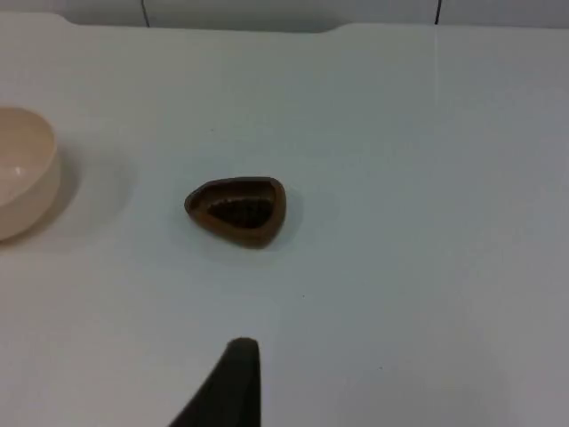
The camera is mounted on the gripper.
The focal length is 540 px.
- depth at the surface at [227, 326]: 43.8 centimeters.
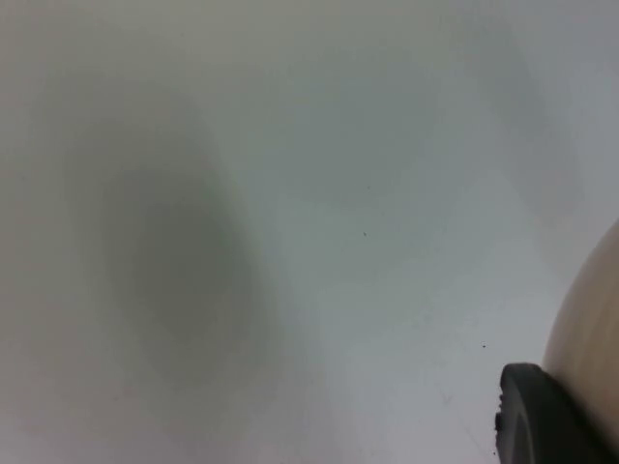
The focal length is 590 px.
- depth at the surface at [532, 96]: 47.0 centimeters.
